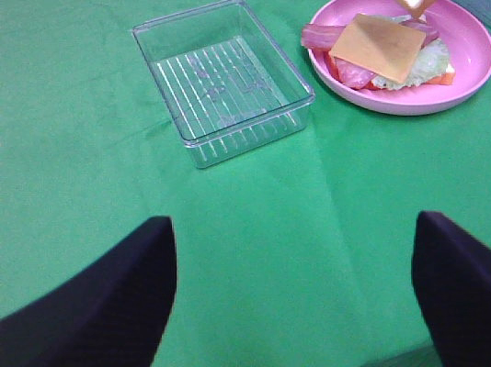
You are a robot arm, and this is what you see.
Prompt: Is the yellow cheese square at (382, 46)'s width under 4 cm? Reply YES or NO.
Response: NO.

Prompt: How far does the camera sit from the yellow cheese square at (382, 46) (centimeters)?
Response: That's 49.0 cm.

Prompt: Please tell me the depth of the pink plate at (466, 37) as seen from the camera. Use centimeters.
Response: Maybe 54.3 cm.

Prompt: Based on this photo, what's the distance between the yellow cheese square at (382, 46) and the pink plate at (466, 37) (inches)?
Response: About 4.8 in, straight-line.

